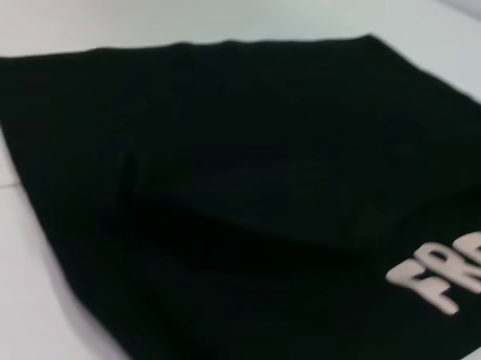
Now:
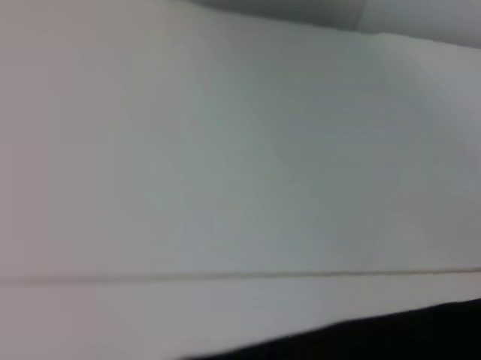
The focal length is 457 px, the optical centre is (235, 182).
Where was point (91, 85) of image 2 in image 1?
out of view
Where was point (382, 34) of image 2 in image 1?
out of view
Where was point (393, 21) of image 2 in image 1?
out of view
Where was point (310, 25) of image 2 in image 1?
out of view
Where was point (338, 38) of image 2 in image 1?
out of view
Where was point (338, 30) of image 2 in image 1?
out of view
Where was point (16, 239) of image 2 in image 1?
out of view
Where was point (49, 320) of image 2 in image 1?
out of view
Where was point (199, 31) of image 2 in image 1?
out of view
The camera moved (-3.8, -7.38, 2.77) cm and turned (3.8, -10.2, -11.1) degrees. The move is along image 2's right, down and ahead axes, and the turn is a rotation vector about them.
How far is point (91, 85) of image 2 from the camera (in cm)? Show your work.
Same point in image 1: out of view, so can't triangulate
Depth ≈ 49.0 cm
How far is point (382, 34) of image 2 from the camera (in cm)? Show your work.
Same point in image 1: out of view, so can't triangulate
Depth ≈ 85.7 cm
